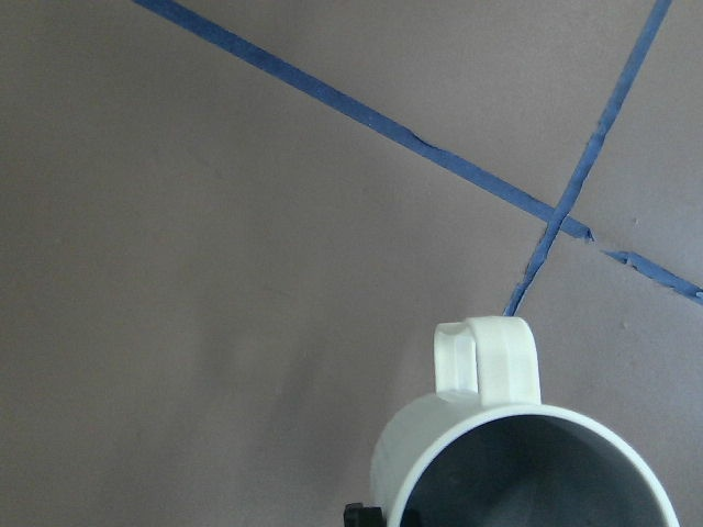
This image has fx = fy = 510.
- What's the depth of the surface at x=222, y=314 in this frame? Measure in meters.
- 0.298 meters.
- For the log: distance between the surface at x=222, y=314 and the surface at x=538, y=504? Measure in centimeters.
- Looks like 18.9 centimeters.
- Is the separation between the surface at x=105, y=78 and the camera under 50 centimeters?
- Yes.
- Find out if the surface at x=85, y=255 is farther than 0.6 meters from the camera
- No.
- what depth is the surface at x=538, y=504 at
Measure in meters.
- Maybe 0.212 meters.
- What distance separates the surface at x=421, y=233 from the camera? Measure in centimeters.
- Looks like 30.9 centimeters.
